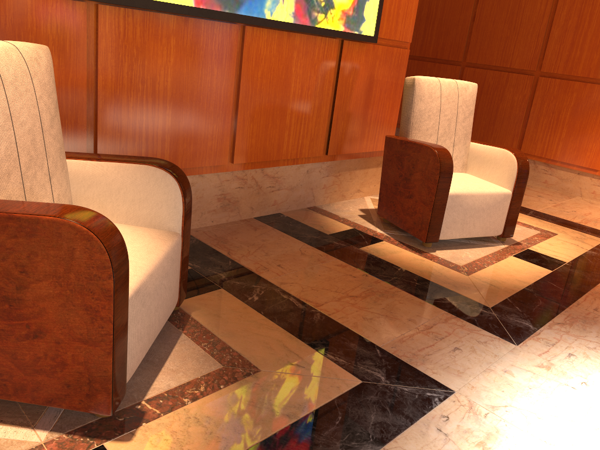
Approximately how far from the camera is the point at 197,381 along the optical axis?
5.47ft

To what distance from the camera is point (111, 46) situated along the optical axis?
2.27m

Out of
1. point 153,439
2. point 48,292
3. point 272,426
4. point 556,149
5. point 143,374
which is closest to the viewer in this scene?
point 48,292

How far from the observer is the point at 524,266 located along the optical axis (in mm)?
3003

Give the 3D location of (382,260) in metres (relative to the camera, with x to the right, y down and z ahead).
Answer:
(0.45, 0.31, 2.83)

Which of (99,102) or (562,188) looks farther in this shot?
(562,188)

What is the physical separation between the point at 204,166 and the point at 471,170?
6.00 ft

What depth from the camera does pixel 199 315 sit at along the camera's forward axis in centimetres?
205

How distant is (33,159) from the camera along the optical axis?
63.2 inches

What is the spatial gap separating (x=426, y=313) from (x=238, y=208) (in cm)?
133

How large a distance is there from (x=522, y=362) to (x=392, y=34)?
242 cm

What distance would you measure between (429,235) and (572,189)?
274cm

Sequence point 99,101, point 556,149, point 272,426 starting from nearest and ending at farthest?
point 272,426
point 99,101
point 556,149

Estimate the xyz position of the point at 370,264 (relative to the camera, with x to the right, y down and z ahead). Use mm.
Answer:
(375, 320, 2757)

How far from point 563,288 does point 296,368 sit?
67.6 inches

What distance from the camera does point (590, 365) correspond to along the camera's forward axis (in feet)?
6.73

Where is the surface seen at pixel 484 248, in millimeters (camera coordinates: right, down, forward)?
(1147, 276, 3221)

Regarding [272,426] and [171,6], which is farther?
[171,6]

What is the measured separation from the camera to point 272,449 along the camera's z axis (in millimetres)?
1428

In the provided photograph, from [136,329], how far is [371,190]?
279 centimetres

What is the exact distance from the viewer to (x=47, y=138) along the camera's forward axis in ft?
5.54

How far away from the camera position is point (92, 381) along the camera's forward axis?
138 centimetres

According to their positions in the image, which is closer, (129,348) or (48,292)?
(48,292)
